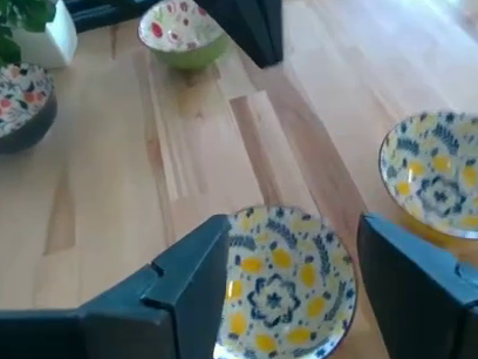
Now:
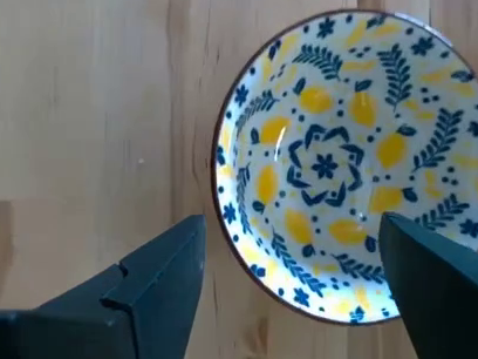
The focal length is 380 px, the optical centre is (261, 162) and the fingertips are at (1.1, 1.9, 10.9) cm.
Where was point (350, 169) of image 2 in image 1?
[291, 296]
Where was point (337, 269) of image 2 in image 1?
[291, 357]
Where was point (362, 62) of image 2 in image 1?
[262, 235]
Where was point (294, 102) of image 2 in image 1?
[239, 270]
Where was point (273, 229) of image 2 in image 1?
[245, 347]
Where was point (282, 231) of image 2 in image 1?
[253, 348]
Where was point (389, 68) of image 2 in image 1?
[278, 230]
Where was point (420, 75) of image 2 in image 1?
[292, 226]
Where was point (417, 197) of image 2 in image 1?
[330, 295]
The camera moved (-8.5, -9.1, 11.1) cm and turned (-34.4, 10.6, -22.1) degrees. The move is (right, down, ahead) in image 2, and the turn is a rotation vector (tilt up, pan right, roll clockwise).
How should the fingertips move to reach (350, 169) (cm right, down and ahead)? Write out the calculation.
In image 1: (291, 296)
Lens distortion: small
With the camera's turn undone = (291, 296) rotated by (34.4, -10.6, 22.1) degrees = (213, 53)
Disparity in x = 213 - 350 = -137 px
Pixels from centre = 213 - 261 = -48 px
Depth = (focal length · move right - pixels from centre · move ahead) / disparity = (380 · (-8.5) - (-48) · 11.1) / (-137) = (-3230 - (-532.8)) / (-137) = -2697.2 / (-137) = 19.7 cm
Right of the camera = (x - centre x) · depth / focal length = (350 - 261) · 19.7 / 380 = 4.6 cm
Down from the camera = (y - centre y) · depth / focal length = (169 - 162) · 19.7 / 380 = 0.4 cm
Offset = (right, down, depth) - fingertips = (4.6, 0.4, 19.7) - (1.1, 1.9, 10.9) = (3.5, -1.5, 8.8) cm
Between the fingers? no
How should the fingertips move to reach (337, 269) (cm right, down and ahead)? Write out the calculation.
In image 1: (291, 357)
Lens distortion: small
With the camera's turn undone = (291, 357) rotated by (34.4, -10.6, 22.1) degrees = (194, 103)
Disparity in y = 103 - 269 = -166 px
Pixels from centre = 103 - 162 = -59 px
Depth = (focal length · move down - pixels from centre · move ahead) / disparity = (380 · (-9.1) - (-59) · 11.1) / (-166) = (-3458 - (-654.9)) / (-166) = -2803.1 / (-166) = 16.9 cm
Right of the camera = (x - centre x) · depth / focal length = (337 - 261) · 16.9 / 380 = 3.4 cm
Down from the camera = (y - centre y) · depth / focal length = (269 - 162) · 16.9 / 380 = 4.8 cm
Offset = (right, down, depth) - fingertips = (3.4, 4.8, 16.9) - (1.1, 1.9, 10.9) = (2.3, 2.9, 6.0) cm
Between the fingers? no
